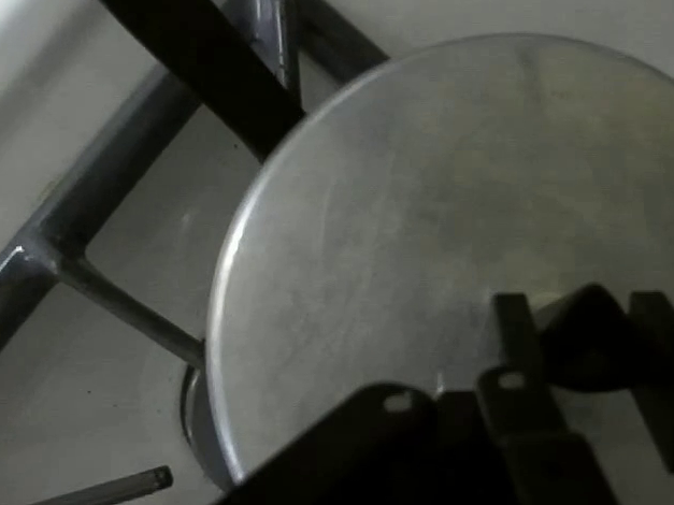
camera range to the spot at pixel 119,419	0.312 m
the spot at pixel 172,242 depth	0.308 m
estimated 3D distance, the spot at pixel 172,242 to the spot at pixel 637,69	0.187 m
true distance the spot at pixel 119,419 to the spot at pixel 42,87	0.124 m
the spot at pixel 6,193/the spot at pixel 584,444 farther from lens	The spot at pixel 6,193
the spot at pixel 42,87/the spot at pixel 637,69 closer to camera	The spot at pixel 637,69
lens-to-spot at pixel 554,46 distance	0.182 m
d(the spot at pixel 554,46, the spot at pixel 584,444)	0.113 m
